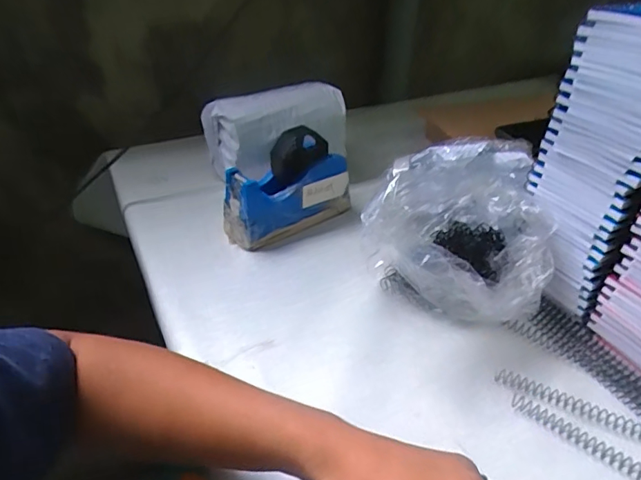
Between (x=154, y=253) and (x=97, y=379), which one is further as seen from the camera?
(x=154, y=253)

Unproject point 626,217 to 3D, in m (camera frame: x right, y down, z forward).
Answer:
(0.254, -0.019, 0.403)

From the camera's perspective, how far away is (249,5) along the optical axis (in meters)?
0.660

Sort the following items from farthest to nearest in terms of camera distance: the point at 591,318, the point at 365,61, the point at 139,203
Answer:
the point at 365,61, the point at 139,203, the point at 591,318

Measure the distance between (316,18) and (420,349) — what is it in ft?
2.050

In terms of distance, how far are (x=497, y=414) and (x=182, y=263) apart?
35.7 cm

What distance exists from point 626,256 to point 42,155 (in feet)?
2.736

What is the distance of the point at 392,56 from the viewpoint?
1.030 m

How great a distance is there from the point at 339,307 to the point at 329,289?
2.9 centimetres

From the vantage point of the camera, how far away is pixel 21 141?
0.782m

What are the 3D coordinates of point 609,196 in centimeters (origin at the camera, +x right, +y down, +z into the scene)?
(24.3, -3.6, 40.9)

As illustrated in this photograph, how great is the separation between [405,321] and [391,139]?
465 mm

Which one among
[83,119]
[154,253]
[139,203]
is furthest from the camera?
[83,119]

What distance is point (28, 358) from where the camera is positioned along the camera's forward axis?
278mm

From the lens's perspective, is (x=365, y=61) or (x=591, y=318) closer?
(x=591, y=318)

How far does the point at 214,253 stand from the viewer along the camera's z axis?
0.571 m

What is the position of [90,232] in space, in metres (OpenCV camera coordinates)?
(-0.431, -0.015, 0.910)

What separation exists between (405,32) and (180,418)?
93.7cm

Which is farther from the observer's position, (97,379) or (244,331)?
(244,331)

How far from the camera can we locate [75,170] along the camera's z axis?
83.6 centimetres

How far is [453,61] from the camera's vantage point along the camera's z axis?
44.34 inches

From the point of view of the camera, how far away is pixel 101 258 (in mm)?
951

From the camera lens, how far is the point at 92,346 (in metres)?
0.333
